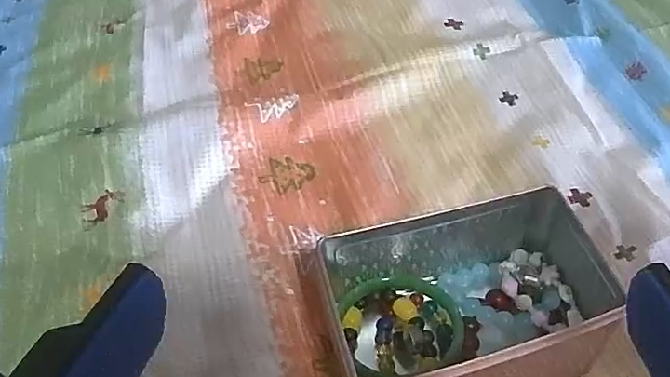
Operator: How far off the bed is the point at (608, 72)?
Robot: 0.0 cm
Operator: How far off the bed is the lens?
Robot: 30.7 cm
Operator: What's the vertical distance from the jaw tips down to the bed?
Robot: 19.3 cm
